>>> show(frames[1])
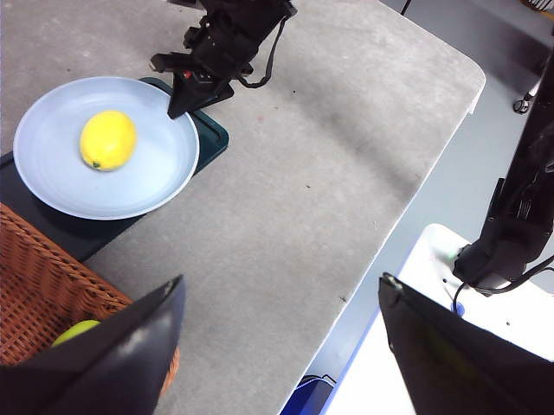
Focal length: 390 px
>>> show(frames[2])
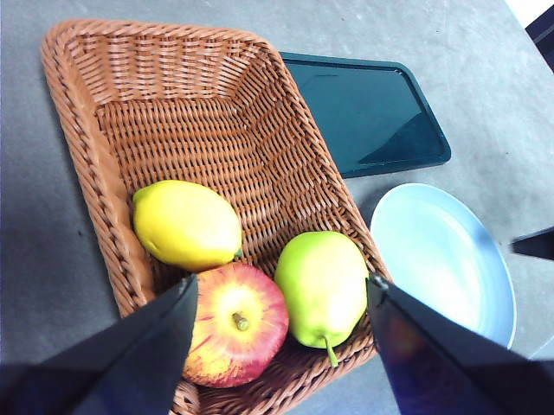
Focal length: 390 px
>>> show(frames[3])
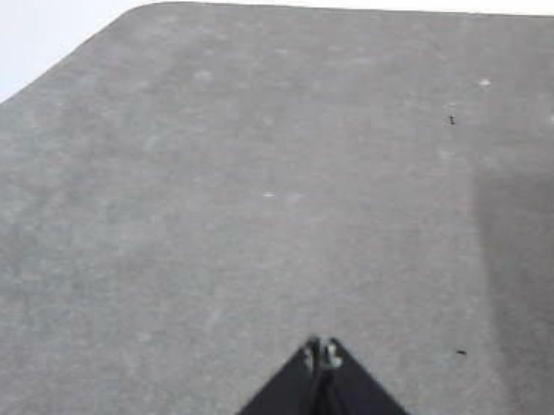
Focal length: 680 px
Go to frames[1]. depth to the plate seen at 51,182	448 millimetres.
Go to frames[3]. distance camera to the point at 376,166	432 millimetres.
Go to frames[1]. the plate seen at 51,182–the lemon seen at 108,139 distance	79 millimetres.
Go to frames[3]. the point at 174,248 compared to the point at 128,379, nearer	The point at 128,379.
